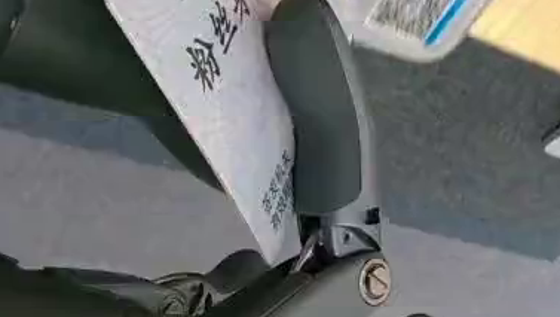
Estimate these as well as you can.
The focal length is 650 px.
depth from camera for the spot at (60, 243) 1.71 m or so.
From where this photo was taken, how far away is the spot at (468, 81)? Roughly 1.30 m.
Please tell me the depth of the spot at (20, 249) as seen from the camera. 1.72 m.
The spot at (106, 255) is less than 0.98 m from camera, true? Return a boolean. false
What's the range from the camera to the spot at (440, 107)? Around 1.37 m.
